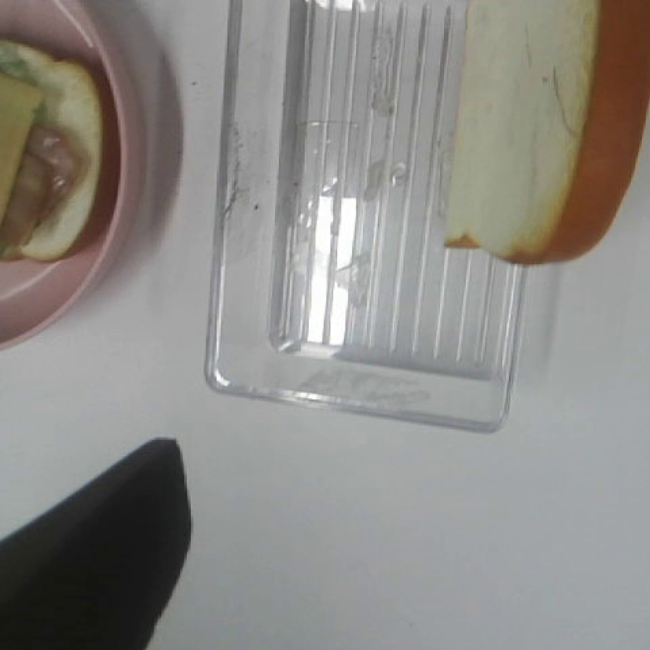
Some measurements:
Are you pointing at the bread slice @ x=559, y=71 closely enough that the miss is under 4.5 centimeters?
No.
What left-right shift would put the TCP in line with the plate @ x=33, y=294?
Left by 19.4 centimeters.
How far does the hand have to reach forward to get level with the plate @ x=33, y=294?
23.0 centimeters.
